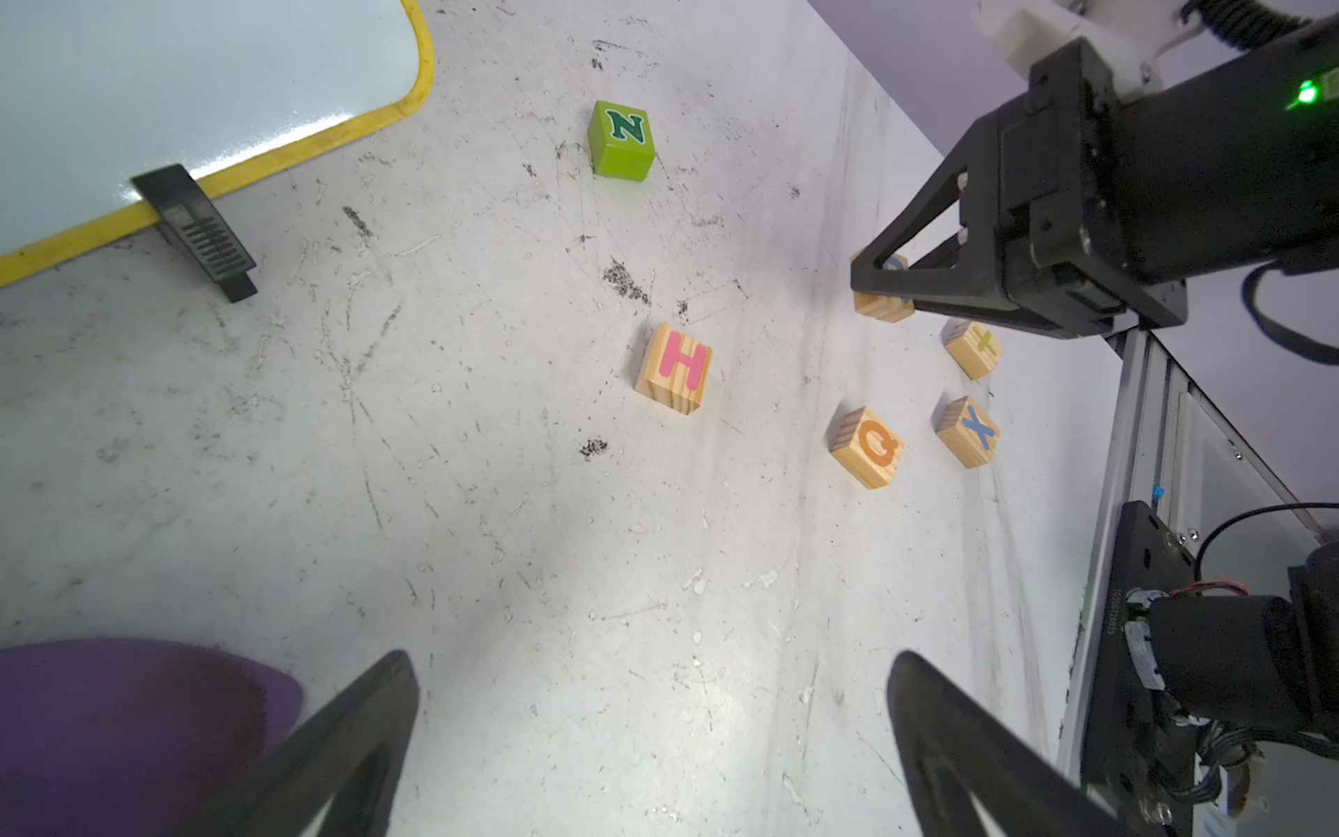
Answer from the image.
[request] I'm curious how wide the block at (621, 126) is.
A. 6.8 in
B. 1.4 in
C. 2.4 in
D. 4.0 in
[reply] B.
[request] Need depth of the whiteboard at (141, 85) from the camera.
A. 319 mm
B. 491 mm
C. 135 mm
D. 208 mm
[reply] C.
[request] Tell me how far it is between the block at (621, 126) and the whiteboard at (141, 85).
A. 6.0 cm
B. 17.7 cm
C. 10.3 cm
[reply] B.
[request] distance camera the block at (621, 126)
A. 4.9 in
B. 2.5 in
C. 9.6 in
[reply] C.
